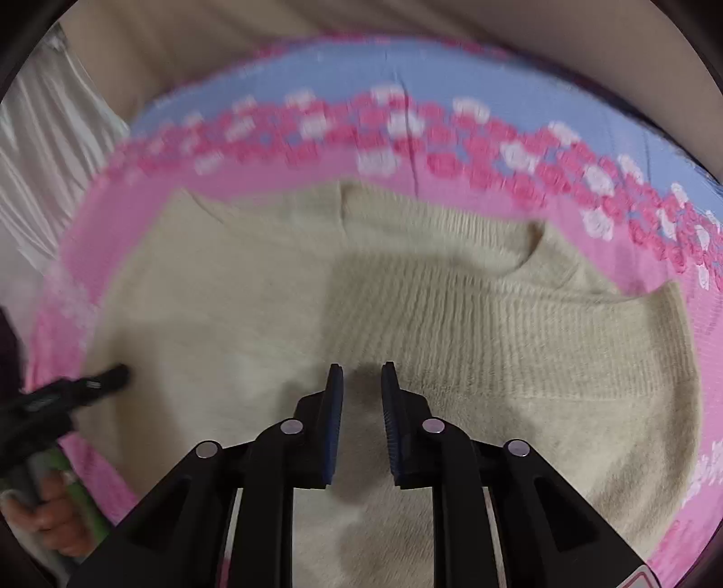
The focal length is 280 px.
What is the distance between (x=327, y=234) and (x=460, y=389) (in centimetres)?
13.2

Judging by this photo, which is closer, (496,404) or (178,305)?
(496,404)

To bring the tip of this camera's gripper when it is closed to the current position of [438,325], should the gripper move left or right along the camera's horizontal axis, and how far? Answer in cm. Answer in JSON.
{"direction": "right", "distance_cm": 4.2}

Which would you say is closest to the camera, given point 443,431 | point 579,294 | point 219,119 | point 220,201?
point 443,431

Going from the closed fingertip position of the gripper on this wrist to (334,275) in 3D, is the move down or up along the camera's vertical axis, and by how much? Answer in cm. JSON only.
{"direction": "up", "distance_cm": 5.4}

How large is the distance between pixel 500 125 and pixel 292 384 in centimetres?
28.1

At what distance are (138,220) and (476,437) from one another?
1.262 ft

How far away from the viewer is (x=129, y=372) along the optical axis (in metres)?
0.165

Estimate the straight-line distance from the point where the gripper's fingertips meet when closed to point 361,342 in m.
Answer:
0.038

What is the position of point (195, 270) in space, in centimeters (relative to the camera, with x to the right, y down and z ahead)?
(-13.8, -2.7, 20.0)

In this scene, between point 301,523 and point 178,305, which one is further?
point 178,305

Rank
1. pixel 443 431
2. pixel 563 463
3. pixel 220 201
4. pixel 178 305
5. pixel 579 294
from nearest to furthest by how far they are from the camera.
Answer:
pixel 443 431 → pixel 563 463 → pixel 579 294 → pixel 178 305 → pixel 220 201

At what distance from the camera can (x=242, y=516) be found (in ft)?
0.145

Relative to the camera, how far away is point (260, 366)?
0.556 ft

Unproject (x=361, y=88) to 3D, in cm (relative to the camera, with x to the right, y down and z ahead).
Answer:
(-0.2, -23.5, 24.1)

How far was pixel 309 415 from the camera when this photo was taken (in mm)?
88

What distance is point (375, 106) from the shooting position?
0.228 m

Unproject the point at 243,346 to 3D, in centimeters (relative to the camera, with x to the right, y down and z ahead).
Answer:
(-8.1, 2.9, 17.5)

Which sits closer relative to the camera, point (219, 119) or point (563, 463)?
point (563, 463)

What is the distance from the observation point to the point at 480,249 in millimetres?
168

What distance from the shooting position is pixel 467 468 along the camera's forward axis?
60mm

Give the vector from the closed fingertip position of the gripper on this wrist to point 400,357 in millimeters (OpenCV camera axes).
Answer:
(20, -5, 28)

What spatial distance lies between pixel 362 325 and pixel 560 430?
0.142m

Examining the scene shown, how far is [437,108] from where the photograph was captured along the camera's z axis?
8.52 inches

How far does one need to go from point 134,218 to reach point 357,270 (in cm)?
29.3

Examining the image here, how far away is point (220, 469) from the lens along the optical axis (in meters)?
0.061
